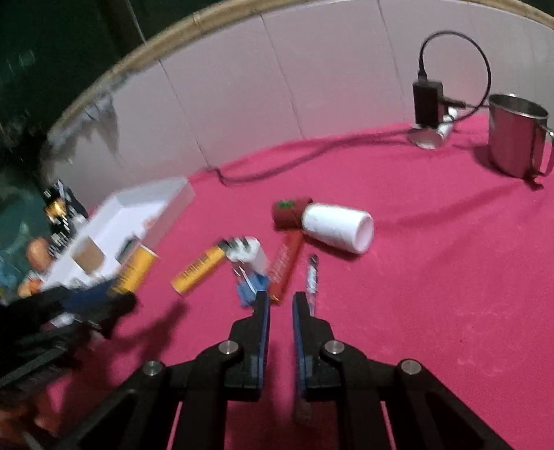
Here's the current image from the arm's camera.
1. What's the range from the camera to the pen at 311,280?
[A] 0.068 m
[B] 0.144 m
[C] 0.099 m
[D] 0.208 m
[D] 0.208 m
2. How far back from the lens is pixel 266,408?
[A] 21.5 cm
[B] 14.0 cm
[B] 14.0 cm
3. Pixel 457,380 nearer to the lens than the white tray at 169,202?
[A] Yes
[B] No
[A] Yes
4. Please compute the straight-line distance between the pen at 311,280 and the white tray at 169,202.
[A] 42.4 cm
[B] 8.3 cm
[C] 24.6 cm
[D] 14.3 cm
[C] 24.6 cm
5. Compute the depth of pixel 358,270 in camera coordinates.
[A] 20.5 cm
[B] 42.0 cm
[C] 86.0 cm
[A] 20.5 cm
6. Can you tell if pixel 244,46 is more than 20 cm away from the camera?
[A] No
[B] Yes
[B] Yes
